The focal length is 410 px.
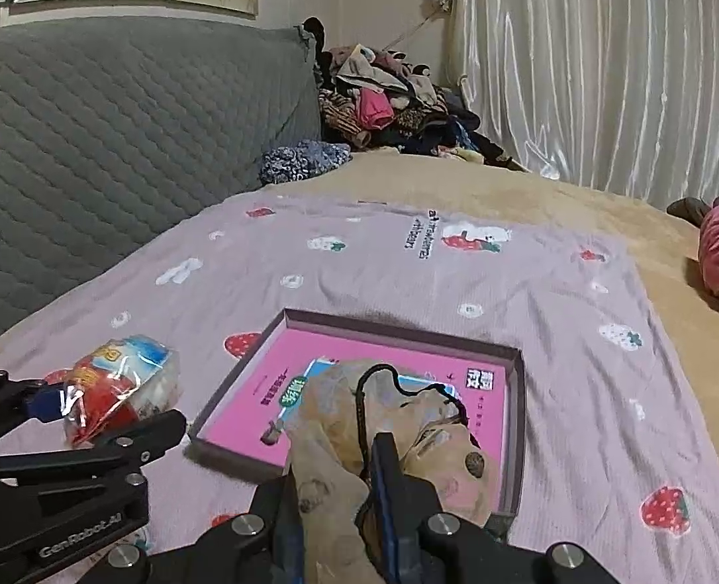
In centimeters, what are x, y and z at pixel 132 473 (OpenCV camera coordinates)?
(-8.0, 6.2, 11.7)

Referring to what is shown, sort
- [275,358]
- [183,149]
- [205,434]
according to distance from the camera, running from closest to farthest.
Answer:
[205,434] → [275,358] → [183,149]

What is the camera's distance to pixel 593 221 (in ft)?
3.337

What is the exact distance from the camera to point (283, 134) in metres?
1.426

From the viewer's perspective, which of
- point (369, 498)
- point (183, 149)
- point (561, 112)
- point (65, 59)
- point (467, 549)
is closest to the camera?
point (467, 549)

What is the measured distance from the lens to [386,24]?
226.9cm

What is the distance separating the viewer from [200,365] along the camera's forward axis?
0.468m

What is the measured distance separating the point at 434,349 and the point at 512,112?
2.212 meters

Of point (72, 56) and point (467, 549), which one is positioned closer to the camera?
point (467, 549)

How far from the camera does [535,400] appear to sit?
0.415 meters

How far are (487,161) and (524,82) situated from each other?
0.643 meters

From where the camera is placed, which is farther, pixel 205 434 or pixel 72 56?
pixel 72 56

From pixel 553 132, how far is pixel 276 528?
103.09 inches

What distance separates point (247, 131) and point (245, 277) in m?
0.784

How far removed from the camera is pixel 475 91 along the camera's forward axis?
223.6cm

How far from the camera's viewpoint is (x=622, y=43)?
179.1 centimetres

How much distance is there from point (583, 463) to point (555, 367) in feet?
0.486

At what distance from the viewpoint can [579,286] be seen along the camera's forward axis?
2.091 ft

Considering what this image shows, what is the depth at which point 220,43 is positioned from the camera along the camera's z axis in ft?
3.560

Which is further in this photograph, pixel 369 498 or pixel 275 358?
pixel 275 358

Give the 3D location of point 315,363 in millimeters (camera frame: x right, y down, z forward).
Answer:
(-52, 85, 478)

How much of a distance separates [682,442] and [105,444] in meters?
0.536

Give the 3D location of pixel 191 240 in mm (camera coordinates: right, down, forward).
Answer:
(-341, -112, 777)
